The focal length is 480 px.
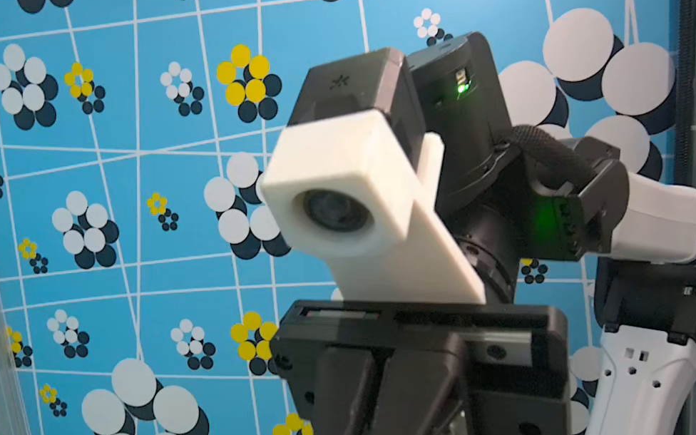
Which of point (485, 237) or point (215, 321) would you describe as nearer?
point (485, 237)

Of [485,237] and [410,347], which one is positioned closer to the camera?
[410,347]

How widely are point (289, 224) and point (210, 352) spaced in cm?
62.5

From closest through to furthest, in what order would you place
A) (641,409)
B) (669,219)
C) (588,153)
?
(588,153), (669,219), (641,409)

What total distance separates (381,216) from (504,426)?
0.280 feet

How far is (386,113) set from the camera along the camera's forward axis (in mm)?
124

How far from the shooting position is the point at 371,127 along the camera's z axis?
0.390 ft

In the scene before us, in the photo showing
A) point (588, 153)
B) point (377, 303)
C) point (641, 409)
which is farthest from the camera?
point (641, 409)

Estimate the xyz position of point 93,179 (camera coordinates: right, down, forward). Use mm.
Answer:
(-380, -54, 668)

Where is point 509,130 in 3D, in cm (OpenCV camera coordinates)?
(7.4, -3.7, 25.0)

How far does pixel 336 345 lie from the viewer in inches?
6.44

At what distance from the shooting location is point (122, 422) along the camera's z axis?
712 millimetres

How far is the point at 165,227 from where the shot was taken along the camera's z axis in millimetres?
676

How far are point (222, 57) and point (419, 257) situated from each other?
57.3cm

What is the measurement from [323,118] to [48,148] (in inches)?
27.41

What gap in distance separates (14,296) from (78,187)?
0.688 ft

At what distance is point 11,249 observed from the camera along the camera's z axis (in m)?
0.680

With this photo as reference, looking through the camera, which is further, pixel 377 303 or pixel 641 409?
pixel 641 409

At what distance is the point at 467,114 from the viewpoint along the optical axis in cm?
21.7

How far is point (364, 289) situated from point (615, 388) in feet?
1.182

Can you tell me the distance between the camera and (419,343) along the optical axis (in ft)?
0.500

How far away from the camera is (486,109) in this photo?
228 millimetres

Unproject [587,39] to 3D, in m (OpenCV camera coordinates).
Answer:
(0.277, -0.194, 0.650)
